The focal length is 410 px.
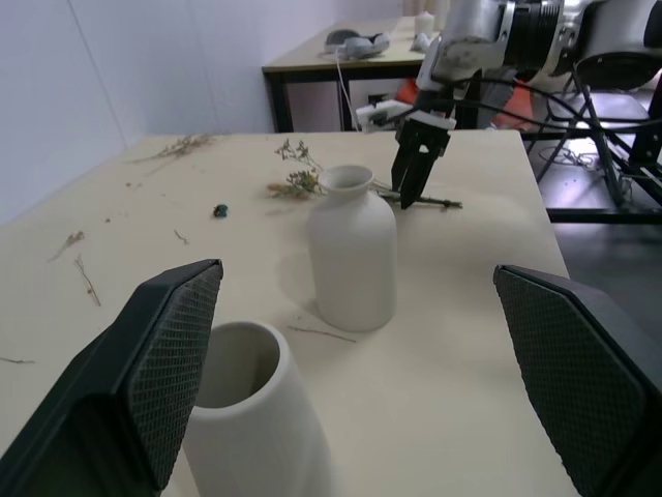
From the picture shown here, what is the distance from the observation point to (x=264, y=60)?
49.95 inches

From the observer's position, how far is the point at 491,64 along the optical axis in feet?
1.232

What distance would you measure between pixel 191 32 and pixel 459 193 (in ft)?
2.482

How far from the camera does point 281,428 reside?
0.169m

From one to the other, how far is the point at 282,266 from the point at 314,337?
4.12 inches

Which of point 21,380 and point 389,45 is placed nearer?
point 21,380

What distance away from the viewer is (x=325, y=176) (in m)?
0.293

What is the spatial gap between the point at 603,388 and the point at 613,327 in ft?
0.033

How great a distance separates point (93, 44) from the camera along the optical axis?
698 millimetres

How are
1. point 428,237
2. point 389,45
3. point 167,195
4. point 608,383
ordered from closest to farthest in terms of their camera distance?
point 608,383 → point 428,237 → point 167,195 → point 389,45

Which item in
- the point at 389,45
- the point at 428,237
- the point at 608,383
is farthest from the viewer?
the point at 389,45

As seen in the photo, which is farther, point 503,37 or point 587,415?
point 503,37

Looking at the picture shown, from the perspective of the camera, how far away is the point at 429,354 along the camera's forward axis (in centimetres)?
30.5

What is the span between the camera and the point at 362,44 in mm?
1166

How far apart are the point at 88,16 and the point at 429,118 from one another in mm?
639

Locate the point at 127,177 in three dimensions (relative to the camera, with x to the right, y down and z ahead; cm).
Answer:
(-33.9, -12.2, 67.8)

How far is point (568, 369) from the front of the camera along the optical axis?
0.238 ft

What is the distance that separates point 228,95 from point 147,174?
50.0cm

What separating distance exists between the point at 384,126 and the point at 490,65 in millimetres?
119

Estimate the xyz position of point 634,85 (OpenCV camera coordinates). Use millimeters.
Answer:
(254, -138, 337)

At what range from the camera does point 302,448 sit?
0.186 meters

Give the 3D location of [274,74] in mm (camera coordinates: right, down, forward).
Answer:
(-176, -554, 1275)
